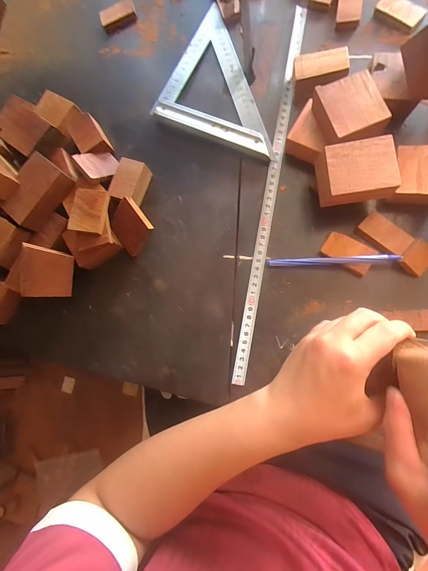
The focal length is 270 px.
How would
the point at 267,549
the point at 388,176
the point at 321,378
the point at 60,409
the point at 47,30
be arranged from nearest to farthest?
1. the point at 321,378
2. the point at 388,176
3. the point at 267,549
4. the point at 47,30
5. the point at 60,409

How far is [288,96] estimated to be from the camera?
353mm

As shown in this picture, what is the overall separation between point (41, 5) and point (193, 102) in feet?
1.121

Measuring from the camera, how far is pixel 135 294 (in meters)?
0.362

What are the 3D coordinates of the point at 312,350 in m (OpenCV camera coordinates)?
(0.086, 0.057, 0.239)

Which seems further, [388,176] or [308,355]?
[388,176]

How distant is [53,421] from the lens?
1.260 meters

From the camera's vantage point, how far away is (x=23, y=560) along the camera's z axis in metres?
0.229

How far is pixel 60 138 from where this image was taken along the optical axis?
37.3 cm

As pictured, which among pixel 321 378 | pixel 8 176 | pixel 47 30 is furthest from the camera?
pixel 47 30

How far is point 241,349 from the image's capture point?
324mm

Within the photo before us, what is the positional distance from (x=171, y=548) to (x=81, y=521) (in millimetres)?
96

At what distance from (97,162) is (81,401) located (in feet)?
3.976

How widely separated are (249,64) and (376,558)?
66.5cm

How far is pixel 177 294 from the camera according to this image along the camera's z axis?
1.152 ft

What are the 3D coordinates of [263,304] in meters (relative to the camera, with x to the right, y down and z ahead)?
(0.059, 0.023, 0.328)

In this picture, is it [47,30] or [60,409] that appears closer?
[47,30]

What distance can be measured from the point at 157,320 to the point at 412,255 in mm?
303

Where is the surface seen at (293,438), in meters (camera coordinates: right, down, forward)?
(0.066, 0.128, 0.229)

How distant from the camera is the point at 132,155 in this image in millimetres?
383

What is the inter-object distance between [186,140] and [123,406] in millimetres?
1209

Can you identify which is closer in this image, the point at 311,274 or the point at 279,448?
the point at 279,448

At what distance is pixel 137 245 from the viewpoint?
0.360 m
